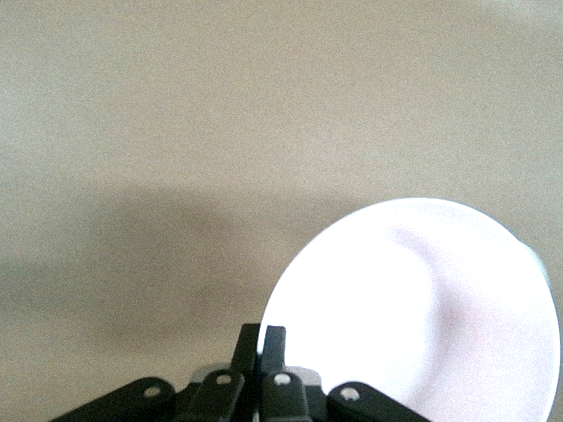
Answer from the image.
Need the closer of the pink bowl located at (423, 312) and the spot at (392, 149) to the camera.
the pink bowl located at (423, 312)
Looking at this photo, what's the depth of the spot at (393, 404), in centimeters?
around 10.8cm
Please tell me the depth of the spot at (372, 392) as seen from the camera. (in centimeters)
around 11.3cm
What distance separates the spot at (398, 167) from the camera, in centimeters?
around 34.5cm
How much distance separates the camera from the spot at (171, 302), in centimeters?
around 30.3cm
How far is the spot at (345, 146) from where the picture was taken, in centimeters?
around 33.0cm
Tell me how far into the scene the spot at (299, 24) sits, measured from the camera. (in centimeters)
around 31.1cm
